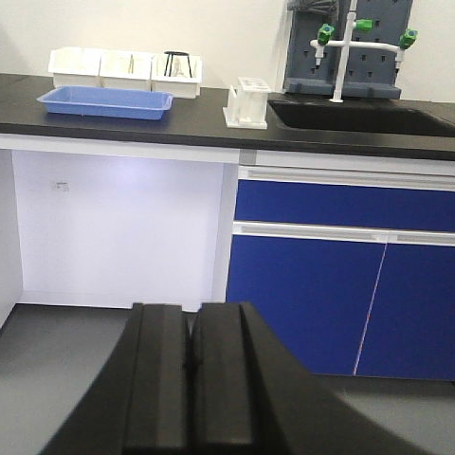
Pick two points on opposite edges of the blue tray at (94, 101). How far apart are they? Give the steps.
True size: about 32.9 cm
Edge pixels: (40, 97), (169, 107)
Size in the image = sqrt((169 - 40)^2 + (107 - 97)^2) = 129 px
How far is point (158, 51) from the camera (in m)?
1.696
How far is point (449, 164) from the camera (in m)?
1.090
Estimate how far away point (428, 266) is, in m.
1.199
